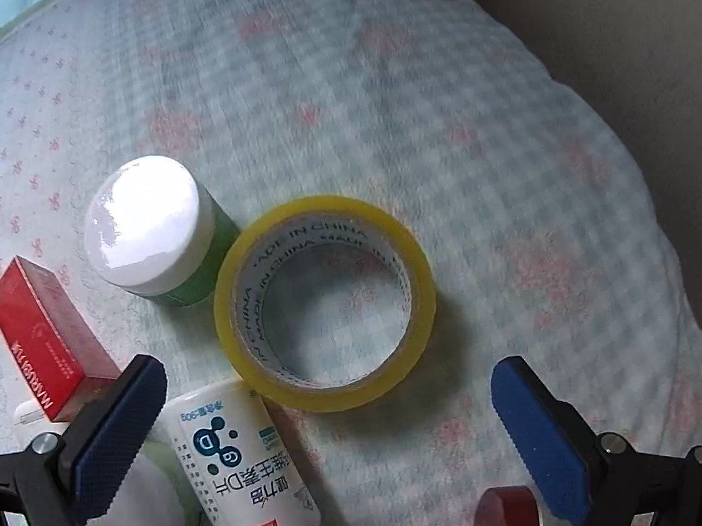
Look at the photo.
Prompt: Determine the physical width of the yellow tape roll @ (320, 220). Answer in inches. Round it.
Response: about 4 in

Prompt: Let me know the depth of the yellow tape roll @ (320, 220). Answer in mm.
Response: about 186 mm

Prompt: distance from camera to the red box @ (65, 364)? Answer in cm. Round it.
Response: about 17 cm

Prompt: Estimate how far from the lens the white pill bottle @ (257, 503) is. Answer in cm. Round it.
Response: about 14 cm

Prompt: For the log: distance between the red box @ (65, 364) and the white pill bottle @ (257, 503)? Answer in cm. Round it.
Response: about 12 cm

